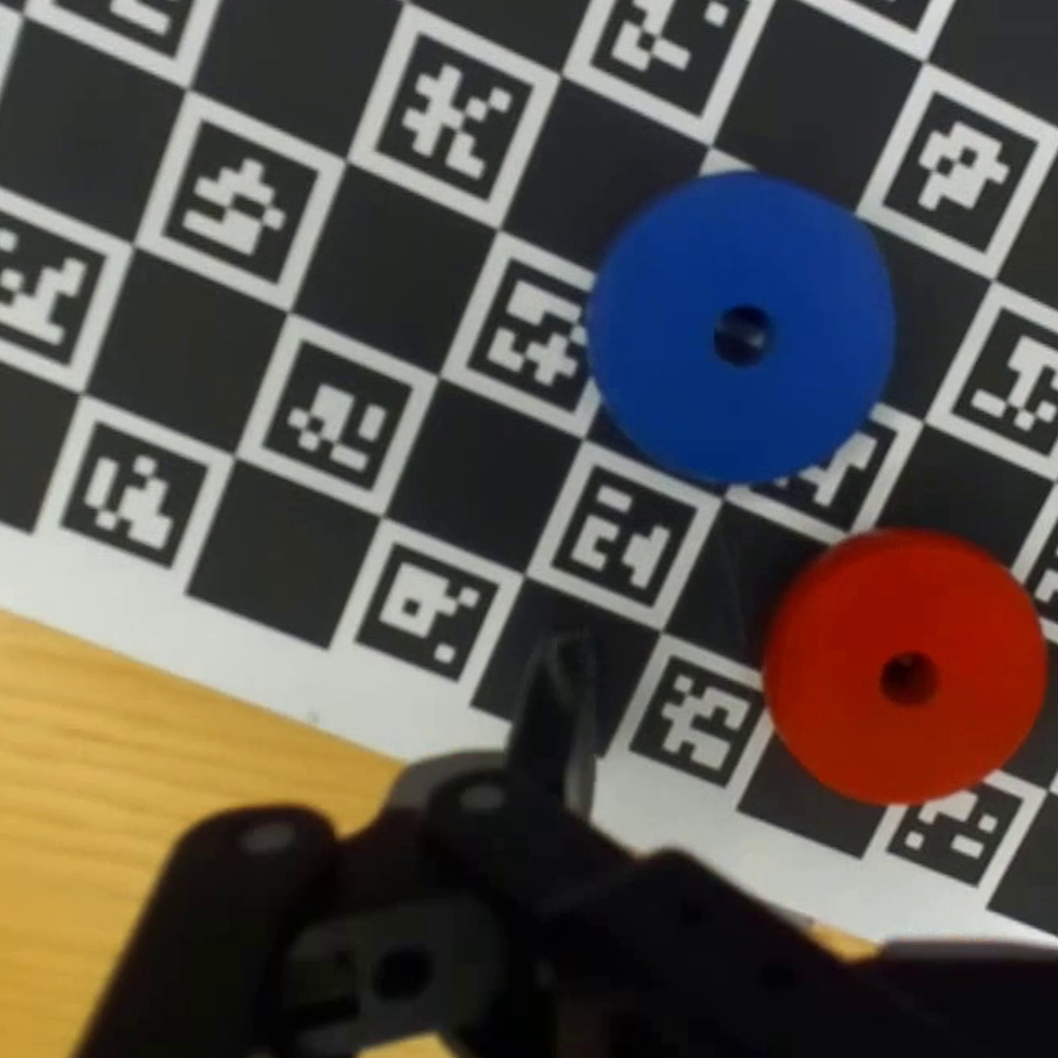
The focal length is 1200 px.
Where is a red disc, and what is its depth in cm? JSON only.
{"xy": [891, 621], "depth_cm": 15.3}
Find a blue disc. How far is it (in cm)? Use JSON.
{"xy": [741, 269], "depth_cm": 14.3}
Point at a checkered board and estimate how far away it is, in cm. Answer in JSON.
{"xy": [343, 262], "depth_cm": 15.1}
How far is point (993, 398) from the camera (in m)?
0.16
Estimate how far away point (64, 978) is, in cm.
20.0
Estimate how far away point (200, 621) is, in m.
0.16
